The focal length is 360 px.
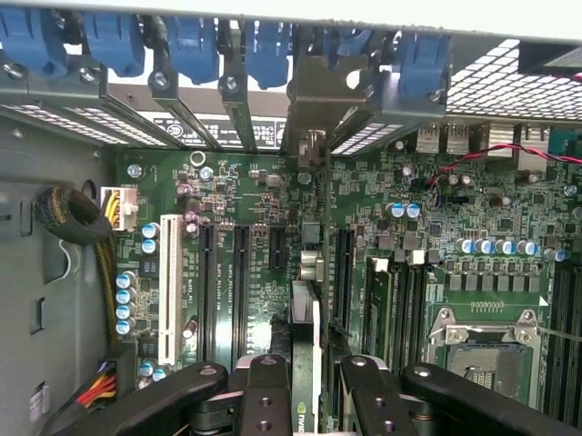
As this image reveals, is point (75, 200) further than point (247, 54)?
Yes

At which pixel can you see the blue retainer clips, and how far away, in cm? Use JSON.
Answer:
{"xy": [195, 41], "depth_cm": 8.9}

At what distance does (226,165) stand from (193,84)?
11.3cm

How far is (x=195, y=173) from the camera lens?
0.212 meters

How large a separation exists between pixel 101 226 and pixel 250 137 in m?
0.082

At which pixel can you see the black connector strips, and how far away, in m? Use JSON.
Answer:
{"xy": [241, 282], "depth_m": 0.217}

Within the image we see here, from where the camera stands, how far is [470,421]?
84 mm

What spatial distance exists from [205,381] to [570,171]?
0.830ft

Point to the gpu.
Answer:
(306, 328)

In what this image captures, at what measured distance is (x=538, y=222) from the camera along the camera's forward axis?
227mm

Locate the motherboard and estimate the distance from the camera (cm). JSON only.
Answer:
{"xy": [228, 194], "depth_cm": 21.4}

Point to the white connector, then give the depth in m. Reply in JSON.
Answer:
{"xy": [168, 286], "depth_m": 0.203}

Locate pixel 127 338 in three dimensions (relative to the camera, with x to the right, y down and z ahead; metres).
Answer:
(-0.097, 0.070, 0.213)

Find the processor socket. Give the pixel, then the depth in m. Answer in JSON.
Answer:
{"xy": [482, 349], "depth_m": 0.226}

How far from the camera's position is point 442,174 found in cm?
21.8

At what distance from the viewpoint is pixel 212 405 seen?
0.091m

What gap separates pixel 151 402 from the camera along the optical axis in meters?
0.083

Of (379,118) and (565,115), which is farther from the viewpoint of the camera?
(565,115)

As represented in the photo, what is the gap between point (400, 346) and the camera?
224 mm

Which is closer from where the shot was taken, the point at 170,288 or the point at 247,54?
the point at 247,54

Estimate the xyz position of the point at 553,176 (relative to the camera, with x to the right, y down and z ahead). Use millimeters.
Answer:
(168, -29, 226)

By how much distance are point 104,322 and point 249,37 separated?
0.189 meters

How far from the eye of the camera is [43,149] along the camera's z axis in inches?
5.97
